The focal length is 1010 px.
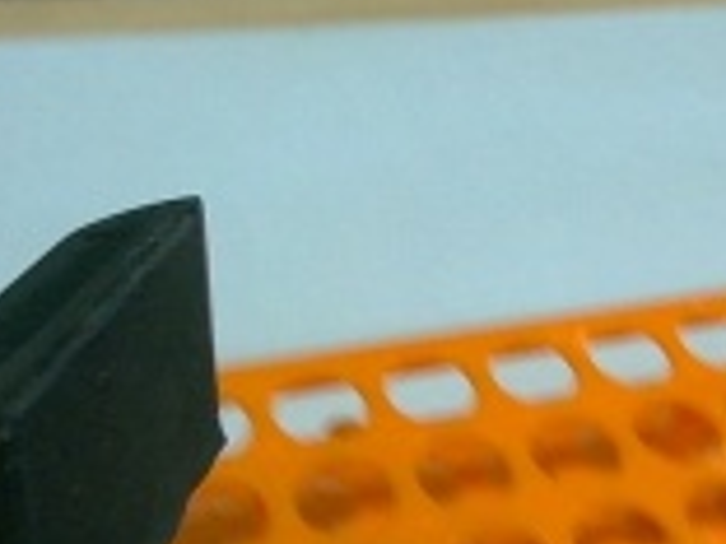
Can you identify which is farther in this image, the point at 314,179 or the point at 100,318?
the point at 314,179

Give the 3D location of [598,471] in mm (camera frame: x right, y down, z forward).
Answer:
(47, 39, 197)

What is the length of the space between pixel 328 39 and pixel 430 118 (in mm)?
79

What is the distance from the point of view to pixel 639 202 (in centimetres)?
35.4

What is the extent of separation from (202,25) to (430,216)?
0.685 feet

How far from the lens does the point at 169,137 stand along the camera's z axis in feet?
1.246

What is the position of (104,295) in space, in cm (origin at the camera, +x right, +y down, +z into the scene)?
(-2.0, 0.2, 8.4)

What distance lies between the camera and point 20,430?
0.070 metres

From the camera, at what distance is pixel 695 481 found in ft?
0.617

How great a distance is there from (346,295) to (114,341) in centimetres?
22.9

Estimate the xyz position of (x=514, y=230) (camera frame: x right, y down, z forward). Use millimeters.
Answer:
(52, -14, 338)

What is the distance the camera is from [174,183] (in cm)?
35.4

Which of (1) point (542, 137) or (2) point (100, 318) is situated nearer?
(2) point (100, 318)

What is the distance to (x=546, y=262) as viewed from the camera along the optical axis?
0.325m

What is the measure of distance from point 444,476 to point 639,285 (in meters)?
0.146

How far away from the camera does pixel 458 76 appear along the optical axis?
1.395ft

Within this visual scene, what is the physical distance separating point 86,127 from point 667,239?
0.212 meters

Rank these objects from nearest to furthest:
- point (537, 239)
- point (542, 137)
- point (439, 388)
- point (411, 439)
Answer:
point (411, 439) → point (439, 388) → point (537, 239) → point (542, 137)

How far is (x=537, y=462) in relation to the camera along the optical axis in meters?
0.198

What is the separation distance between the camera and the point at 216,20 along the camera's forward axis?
0.502 meters

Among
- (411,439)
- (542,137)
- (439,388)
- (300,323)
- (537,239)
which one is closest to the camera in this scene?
(411,439)

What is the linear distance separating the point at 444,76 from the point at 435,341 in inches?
8.99

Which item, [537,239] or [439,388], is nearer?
[439,388]
